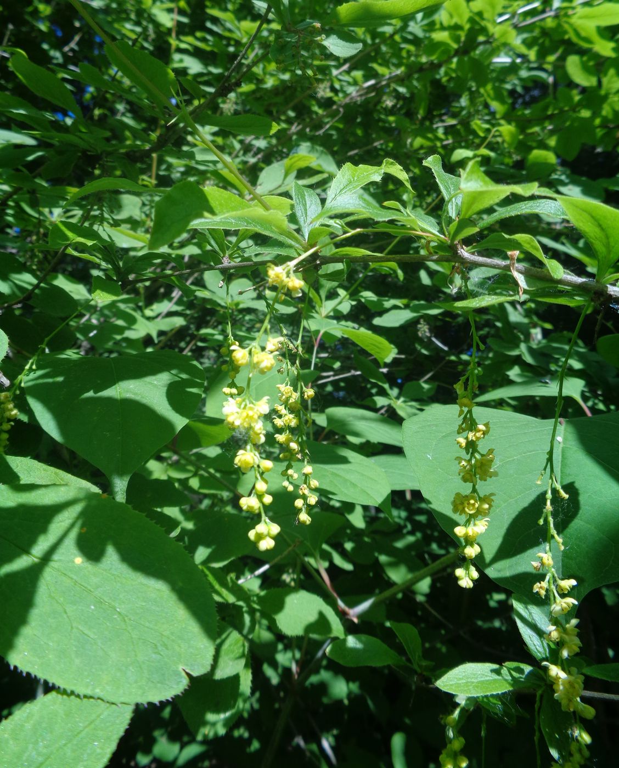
viewer distance to the green leaf at column 115, row 405 (millimetres) = 167
distance the green leaf at column 115, row 405 to the hanging flower raceme at column 473, row 477 (millimetres) = 100
nearer of the hanging flower raceme at column 473, row 477 and the drooping flower chain at column 255, row 414 = drooping flower chain
point column 107, row 503/point column 49, row 332 closer to camera = point column 107, row 503
point column 181, row 199 distance to camera (millimetres) = 120
measured depth of point column 139, row 400 (millimetres) = 171
point column 107, row 503 → the drooping flower chain at column 255, row 414 length (millimetres) = 50
